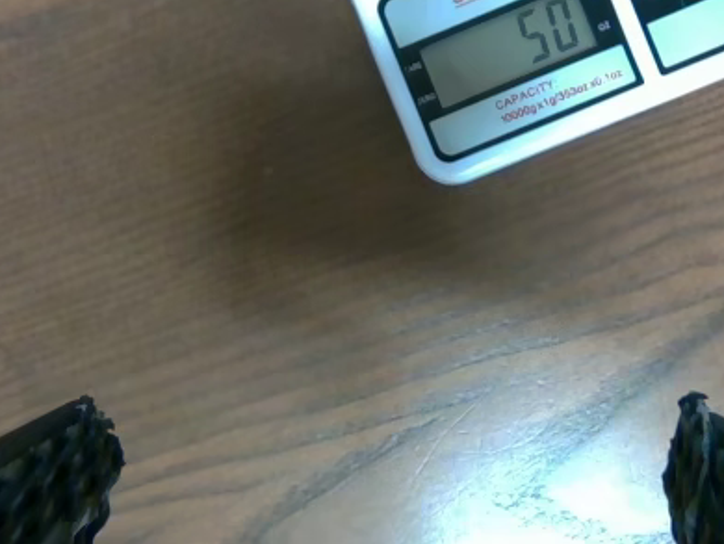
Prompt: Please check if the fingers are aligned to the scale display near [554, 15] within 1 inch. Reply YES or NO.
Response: NO

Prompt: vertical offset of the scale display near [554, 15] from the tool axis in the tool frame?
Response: up by 2.0 inches

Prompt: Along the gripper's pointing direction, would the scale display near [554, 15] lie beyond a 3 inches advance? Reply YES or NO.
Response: YES

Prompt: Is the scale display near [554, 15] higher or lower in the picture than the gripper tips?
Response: higher

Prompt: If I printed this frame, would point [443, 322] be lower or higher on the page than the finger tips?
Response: higher

